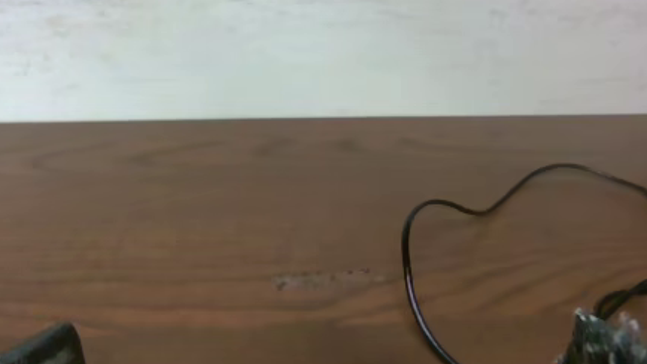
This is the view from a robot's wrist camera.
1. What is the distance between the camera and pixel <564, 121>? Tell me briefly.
Around 63.9 cm.
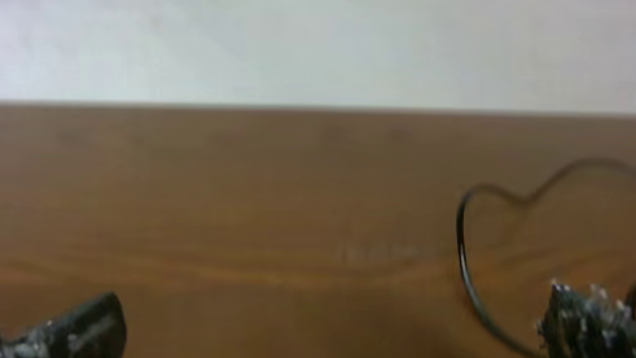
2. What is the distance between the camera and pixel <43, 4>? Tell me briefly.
Around 54.8 cm.
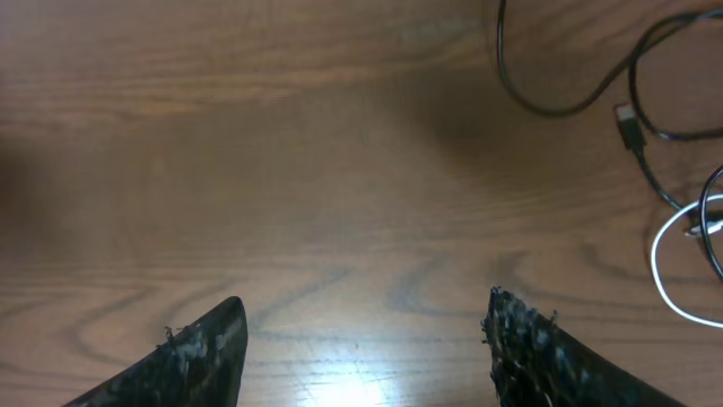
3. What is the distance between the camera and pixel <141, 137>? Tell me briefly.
Around 38.4 cm.
